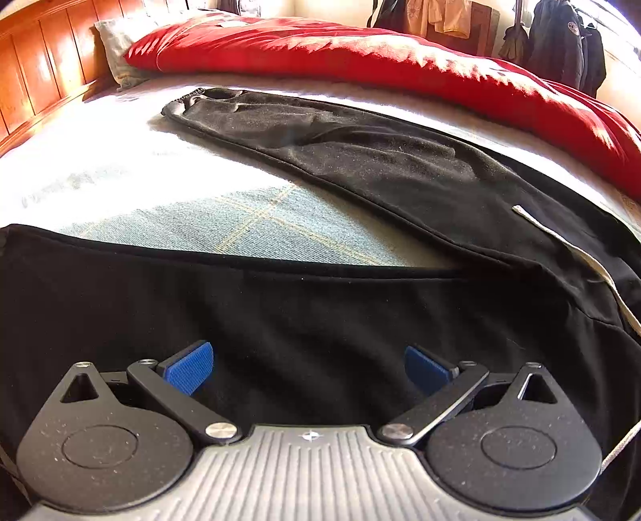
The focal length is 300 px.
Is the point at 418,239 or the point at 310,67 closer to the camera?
the point at 418,239

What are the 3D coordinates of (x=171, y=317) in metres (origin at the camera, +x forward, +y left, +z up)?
(0.185, 0.095, -0.028)

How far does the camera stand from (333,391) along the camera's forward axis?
0.155m

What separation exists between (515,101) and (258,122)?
478 millimetres

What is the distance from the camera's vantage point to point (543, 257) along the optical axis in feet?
0.693

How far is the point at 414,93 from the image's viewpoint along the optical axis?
489 mm

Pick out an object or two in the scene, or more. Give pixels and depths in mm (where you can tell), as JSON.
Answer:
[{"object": "white drawstring", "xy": [561, 237], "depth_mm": 219}, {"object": "back wall", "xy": [618, 85]}, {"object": "red duvet", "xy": [401, 56], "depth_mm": 461}, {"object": "wooden headboard", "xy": [36, 72]}, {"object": "pillow", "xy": [116, 48]}]

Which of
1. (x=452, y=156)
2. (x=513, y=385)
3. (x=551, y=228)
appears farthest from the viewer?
(x=452, y=156)

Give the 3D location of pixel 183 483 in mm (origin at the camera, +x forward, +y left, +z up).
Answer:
(41, 23, -38)

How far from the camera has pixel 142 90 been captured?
654mm

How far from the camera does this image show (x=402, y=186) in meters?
0.278

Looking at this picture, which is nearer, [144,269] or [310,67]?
[144,269]

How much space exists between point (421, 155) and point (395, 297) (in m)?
0.229

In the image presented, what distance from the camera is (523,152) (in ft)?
1.218

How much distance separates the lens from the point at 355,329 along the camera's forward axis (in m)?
0.179

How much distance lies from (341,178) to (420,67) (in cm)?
39.8

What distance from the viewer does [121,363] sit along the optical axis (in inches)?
6.35

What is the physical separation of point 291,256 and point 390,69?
496mm
